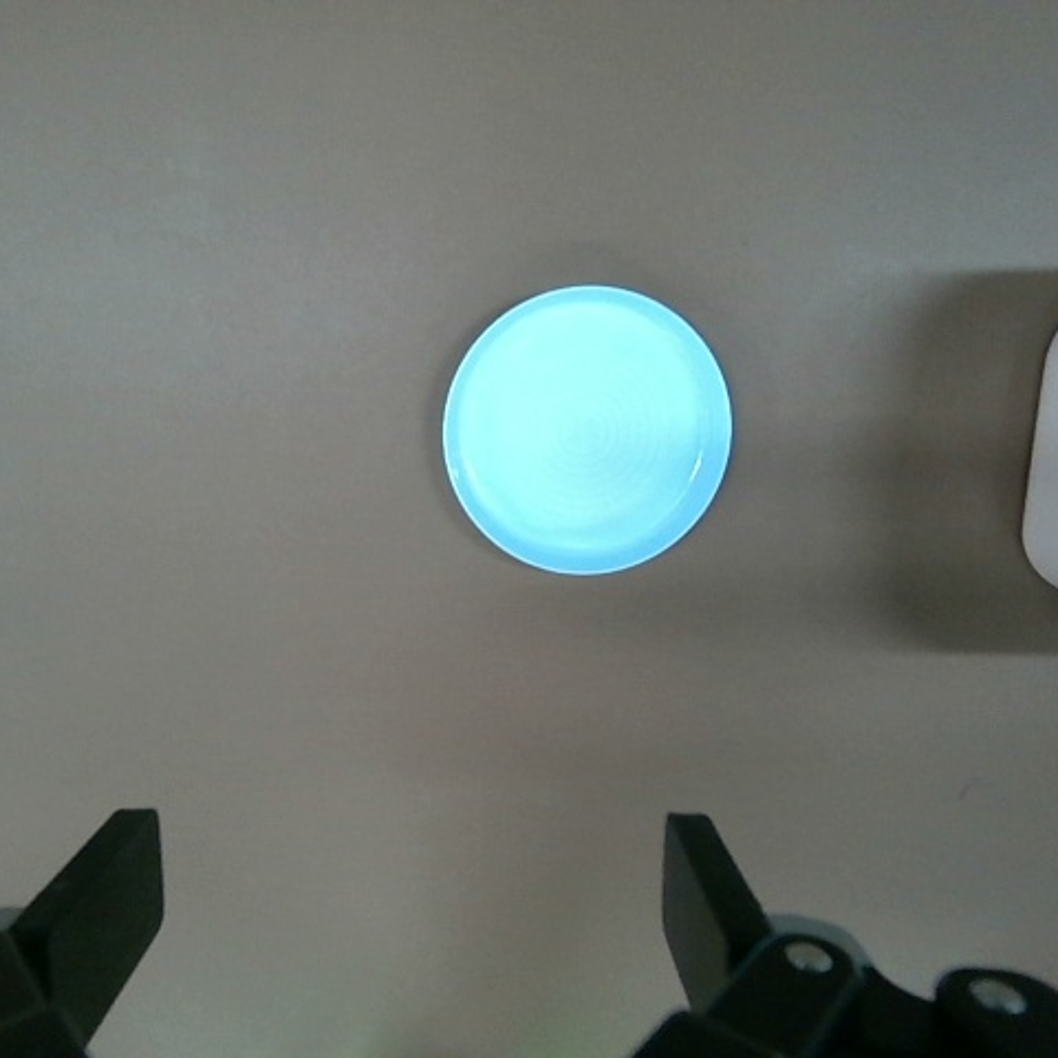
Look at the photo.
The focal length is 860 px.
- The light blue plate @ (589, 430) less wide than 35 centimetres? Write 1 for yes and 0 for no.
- 1
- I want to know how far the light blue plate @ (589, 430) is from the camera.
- It's roughly 0.567 metres from the lens.
